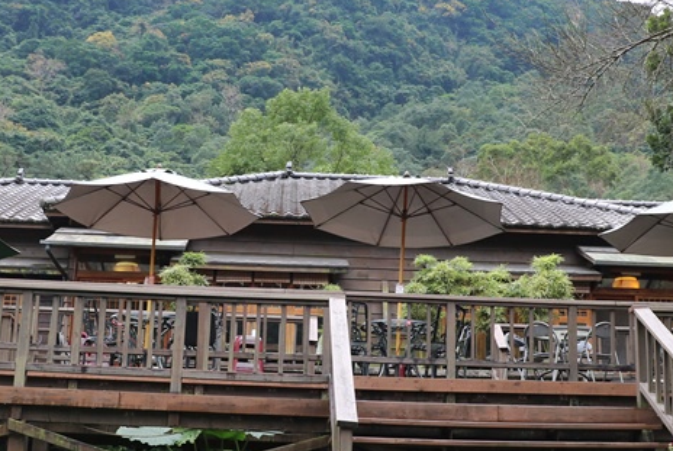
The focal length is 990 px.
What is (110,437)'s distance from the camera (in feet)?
29.3

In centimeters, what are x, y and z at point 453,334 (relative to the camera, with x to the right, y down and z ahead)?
(103, 96, 883)

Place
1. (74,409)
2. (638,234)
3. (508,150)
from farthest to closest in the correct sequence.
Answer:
(508,150)
(638,234)
(74,409)

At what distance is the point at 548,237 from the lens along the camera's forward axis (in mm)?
16360

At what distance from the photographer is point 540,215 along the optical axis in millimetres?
16801

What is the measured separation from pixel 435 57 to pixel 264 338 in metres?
43.6

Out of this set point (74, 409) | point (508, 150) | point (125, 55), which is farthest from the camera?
point (125, 55)

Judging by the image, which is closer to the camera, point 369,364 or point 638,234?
point 369,364

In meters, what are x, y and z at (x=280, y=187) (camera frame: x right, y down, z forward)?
(-1.03, -0.70, 18.28)

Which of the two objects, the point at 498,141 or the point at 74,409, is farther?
the point at 498,141

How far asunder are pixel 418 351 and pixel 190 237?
393 centimetres

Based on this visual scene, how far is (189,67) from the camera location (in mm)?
48058

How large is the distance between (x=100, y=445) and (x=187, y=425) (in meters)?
0.95

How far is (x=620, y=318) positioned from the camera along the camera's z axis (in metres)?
14.3

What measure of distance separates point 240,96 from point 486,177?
13080mm

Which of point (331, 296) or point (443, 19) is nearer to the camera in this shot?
point (331, 296)

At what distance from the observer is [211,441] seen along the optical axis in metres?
8.93

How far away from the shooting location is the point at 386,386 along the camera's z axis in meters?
8.64

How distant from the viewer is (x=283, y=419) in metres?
8.67

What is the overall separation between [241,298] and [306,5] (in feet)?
163

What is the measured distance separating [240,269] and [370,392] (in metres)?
7.02

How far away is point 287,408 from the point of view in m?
8.56

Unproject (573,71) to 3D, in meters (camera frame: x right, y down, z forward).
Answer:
(2.42, -1.57, 10.14)
